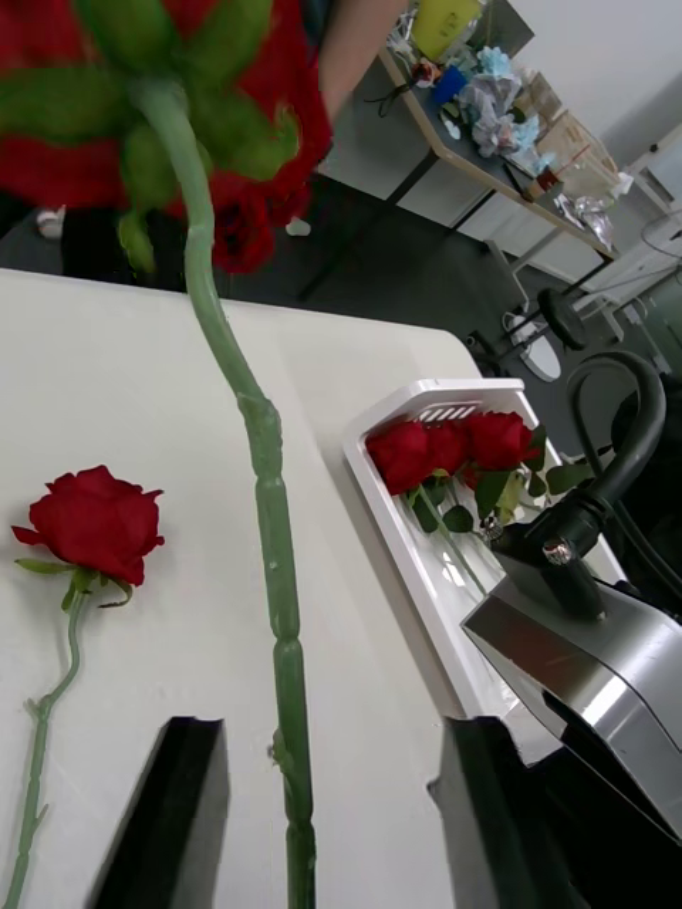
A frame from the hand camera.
Where should a robot be, left or right of the green flower stem at (31,818), to pull it away from the side edge of the picture it's nearest?

Right.

If someone named the wrong side of the red flower at (95,519) for the rose at (490,441) from the camera's view, which side would the error say: left or right?

Left.

If depth keying removed only the more distant of the rose at (490,441) and the green flower stem at (31,818), would the green flower stem at (31,818) stay in the picture?

Yes.

If you listed the objects in the order a Hebrew reader scans a line, which comes last, the red flower at (95,519) or the rose at (490,441)?

The red flower.

If this photo were flipped upside down, would the rose at (490,441) appear above the green flower stem at (31,818)?

No.

